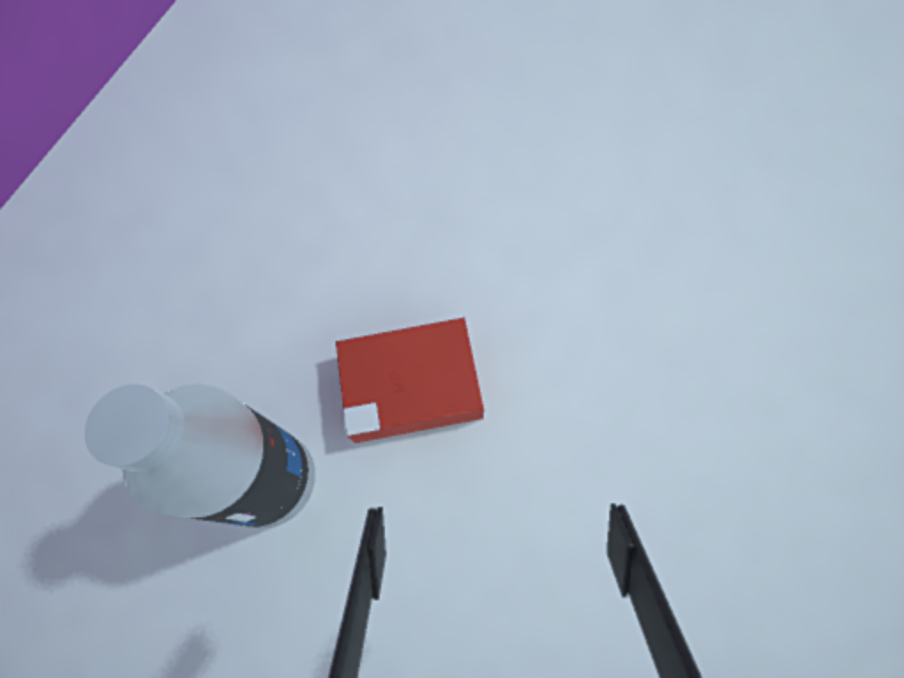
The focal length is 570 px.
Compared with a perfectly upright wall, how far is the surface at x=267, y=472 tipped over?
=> 0°.
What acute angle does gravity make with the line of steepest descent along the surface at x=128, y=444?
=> 90°.
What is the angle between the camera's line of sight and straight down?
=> 21°.
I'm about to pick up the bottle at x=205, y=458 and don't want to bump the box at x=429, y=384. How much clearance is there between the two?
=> 2.7 centimetres.
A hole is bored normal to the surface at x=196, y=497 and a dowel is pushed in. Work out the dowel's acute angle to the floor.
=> 27°.
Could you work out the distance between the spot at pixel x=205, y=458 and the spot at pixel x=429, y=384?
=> 13.8 centimetres.
